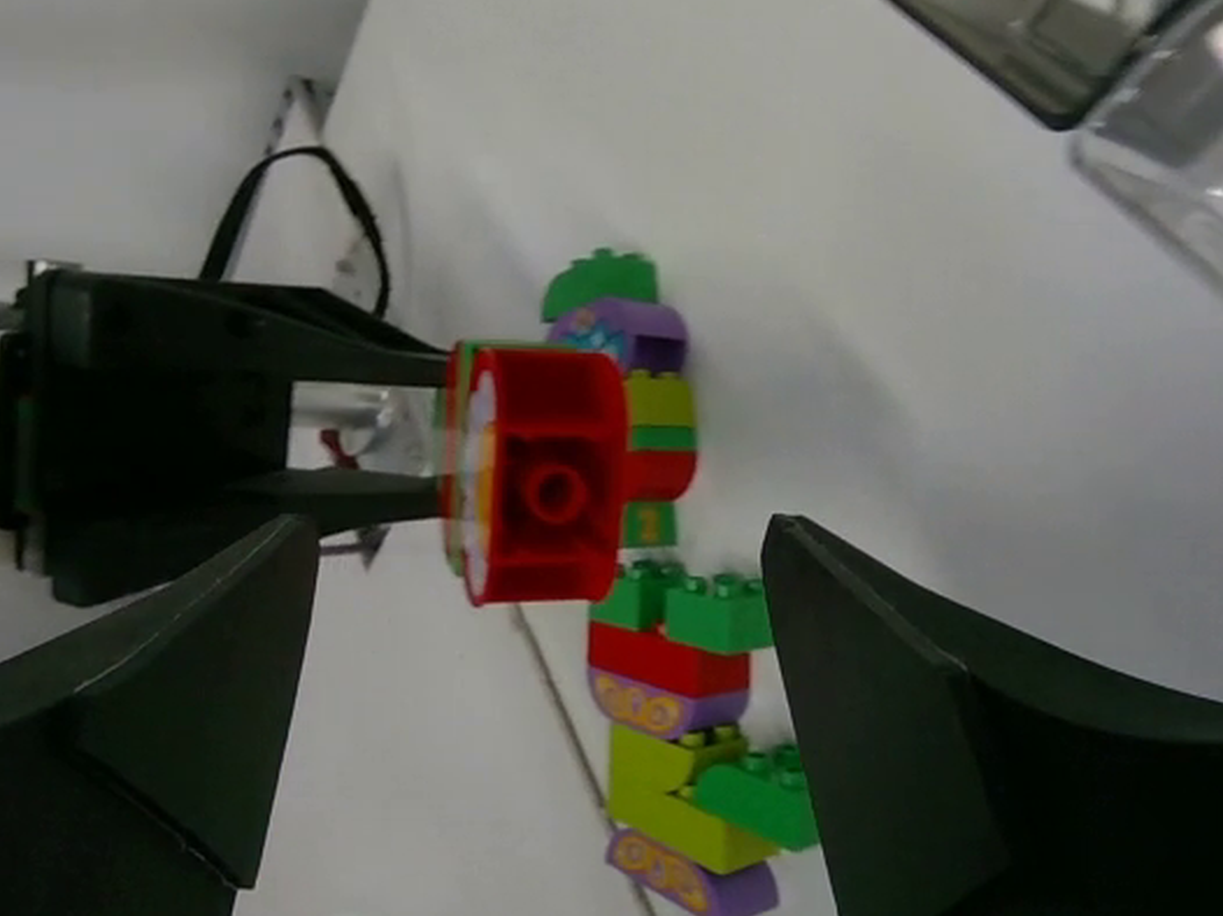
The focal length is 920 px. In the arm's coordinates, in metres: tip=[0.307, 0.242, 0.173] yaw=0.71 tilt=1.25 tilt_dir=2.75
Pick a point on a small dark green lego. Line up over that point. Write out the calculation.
Small dark green lego: pixel (717, 617)
Spot straight below the gripper: (1068, 535)
Error right in the image ≈ -0.113 m
Error up in the image ≈ -0.027 m
Image right, in the arm's axes = (cos(yaw), sin(yaw)) = (cos(0.71), sin(0.71)) = (0.758, 0.652)
Image up, in the arm's axes = (-sin(yaw), cos(yaw)) = (-0.652, 0.758)
Move = error right × image right + error up × image up = -0.113 × (0.758, 0.652) + (-0.027) × (-0.652, 0.758) = (-0.068, -0.094) m
New position = tip + move = (0.307, 0.242) + (-0.068, -0.094) = (0.239, 0.148) m
Length of the move = √((-0.068)² + (-0.094)²) = 0.116 m
Already lined up (within 0.02 m)? 0.116 ≥ 0.02, so no
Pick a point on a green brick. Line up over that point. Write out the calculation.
Green brick: pixel (603, 275)
Spot straight below the gripper: (1068, 535)
Error right in the image ≈ -0.168 m
Error up in the image ≈ 0.113 m
Image right, in the arm's axes = (cos(yaw), sin(yaw)) = (cos(0.71), sin(0.71)) = (0.758, 0.652)
Image up, in the arm's axes = (-sin(yaw), cos(yaw)) = (-0.652, 0.758)
Move = error right × image right + error up × image up = -0.168 × (0.758, 0.652) + 0.113 × (-0.652, 0.758) = (-0.201, -0.024) m
New position = tip + move = (0.307, 0.242) + (-0.201, -0.024) = (0.106, 0.218) m
Length of the move = √((-0.201)² + (-0.024)²) = 0.202 m
Already lined up (within 0.02 m)? 0.202 ≥ 0.02, so no
